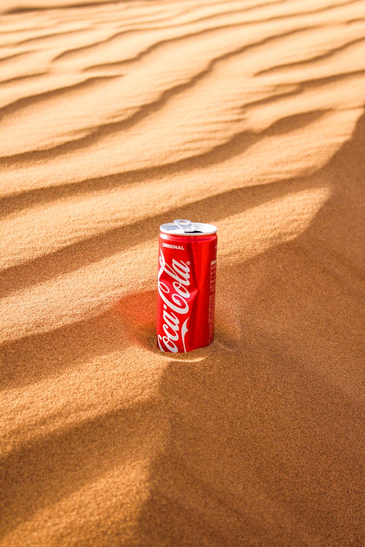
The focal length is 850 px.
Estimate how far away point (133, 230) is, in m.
0.95
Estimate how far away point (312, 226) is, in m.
0.98
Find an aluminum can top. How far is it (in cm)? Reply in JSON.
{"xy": [188, 228], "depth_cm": 76.3}
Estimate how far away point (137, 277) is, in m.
0.86
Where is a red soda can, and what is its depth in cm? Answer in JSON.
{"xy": [186, 285], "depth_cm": 75.9}
